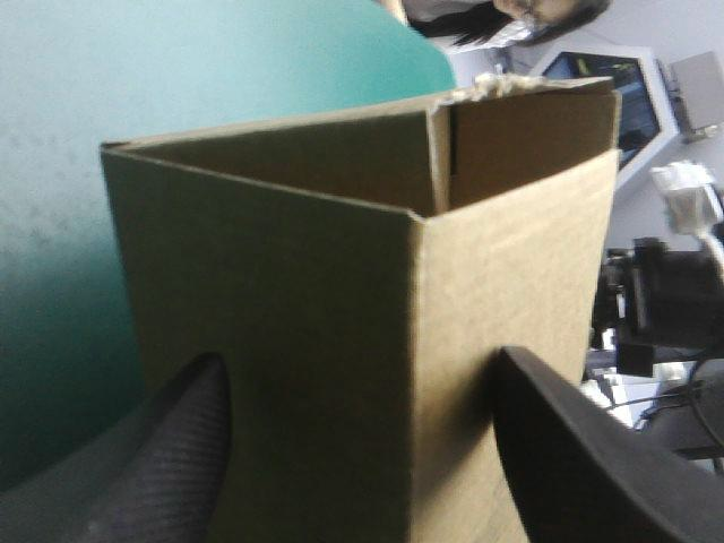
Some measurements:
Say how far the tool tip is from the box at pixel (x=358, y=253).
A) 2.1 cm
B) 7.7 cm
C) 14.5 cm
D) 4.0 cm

D) 4.0 cm

